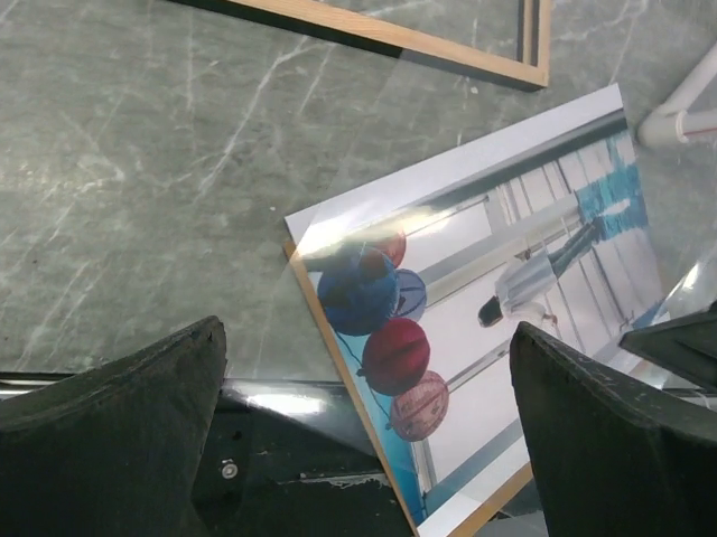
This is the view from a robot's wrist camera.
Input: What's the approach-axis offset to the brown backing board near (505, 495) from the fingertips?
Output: About 4.0 cm, forward only.
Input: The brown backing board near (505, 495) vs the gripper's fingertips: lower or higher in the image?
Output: The brown backing board near (505, 495) is lower in the image.
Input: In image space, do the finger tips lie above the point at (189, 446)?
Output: Yes.
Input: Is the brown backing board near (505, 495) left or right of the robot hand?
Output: right
